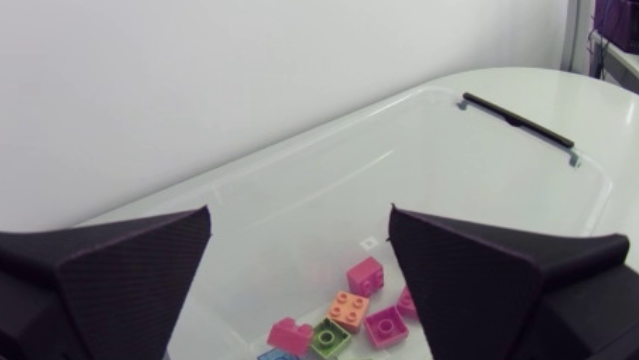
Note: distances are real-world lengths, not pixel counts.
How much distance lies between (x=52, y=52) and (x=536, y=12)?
1.301 meters

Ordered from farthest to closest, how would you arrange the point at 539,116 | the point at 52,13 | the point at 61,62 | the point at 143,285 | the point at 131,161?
1. the point at 539,116
2. the point at 131,161
3. the point at 61,62
4. the point at 52,13
5. the point at 143,285

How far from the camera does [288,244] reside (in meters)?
0.253

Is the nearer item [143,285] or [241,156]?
[143,285]

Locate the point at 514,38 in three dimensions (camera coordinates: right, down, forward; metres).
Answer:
(0.623, -0.413, 0.797)

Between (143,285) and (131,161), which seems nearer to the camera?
(143,285)

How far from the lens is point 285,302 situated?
0.935 ft

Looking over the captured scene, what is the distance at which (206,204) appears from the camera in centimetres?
20.1

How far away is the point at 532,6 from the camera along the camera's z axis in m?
0.778

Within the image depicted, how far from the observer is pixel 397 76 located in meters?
0.628

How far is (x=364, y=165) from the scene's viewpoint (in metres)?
0.259

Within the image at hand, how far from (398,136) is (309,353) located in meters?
0.216

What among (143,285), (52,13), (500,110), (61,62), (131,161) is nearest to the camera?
(143,285)

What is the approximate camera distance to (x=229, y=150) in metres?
0.526

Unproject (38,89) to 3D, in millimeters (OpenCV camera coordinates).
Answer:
(-395, -110, 308)

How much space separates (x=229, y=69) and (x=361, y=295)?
0.364m

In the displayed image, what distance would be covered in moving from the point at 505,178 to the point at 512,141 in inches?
1.43

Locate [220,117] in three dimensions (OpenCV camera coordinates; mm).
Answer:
(-157, -97, 485)

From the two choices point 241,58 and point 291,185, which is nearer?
point 291,185

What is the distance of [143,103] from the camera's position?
16.07 inches

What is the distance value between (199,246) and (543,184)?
24.3 centimetres

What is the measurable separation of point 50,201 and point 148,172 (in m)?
0.194

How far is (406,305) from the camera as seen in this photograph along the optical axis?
0.913 feet
